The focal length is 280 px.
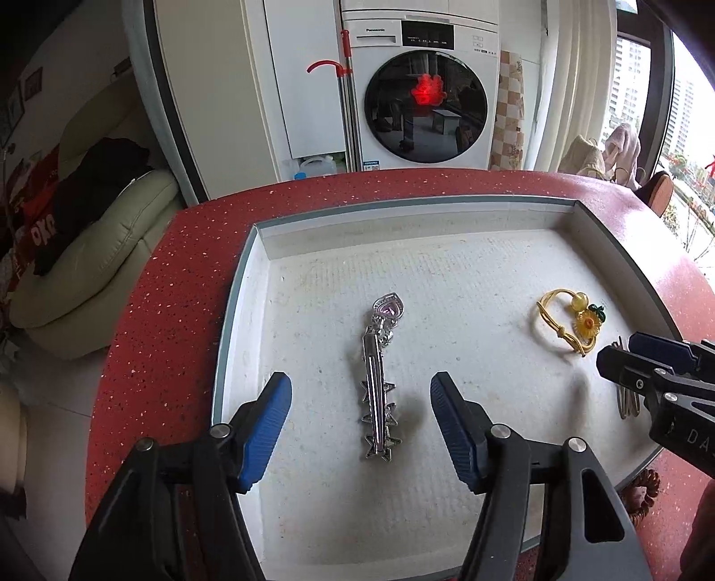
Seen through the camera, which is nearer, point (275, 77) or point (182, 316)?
point (182, 316)

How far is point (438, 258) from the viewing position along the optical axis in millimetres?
193

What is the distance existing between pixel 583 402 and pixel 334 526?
150mm

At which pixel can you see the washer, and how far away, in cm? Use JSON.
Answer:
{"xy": [427, 96], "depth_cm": 80.2}

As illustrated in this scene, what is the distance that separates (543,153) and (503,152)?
21.4 centimetres

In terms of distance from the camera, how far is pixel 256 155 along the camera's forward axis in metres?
0.700

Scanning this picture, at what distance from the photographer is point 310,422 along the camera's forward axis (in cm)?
12.9

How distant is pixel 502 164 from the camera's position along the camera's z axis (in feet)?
3.513

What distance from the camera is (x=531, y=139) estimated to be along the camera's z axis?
3.278 feet

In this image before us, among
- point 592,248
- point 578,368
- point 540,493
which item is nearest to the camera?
point 540,493

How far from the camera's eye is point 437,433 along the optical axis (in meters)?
0.120

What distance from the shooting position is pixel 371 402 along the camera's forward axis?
0.127 metres

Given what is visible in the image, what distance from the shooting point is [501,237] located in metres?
0.206

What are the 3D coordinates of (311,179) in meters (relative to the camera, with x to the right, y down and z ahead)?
(-0.058, -0.148, 0.297)

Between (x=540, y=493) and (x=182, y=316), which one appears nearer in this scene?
(x=540, y=493)

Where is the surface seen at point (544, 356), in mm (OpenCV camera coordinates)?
(110, 30, 137)

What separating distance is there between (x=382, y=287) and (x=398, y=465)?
11.0 centimetres

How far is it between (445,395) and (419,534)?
70mm
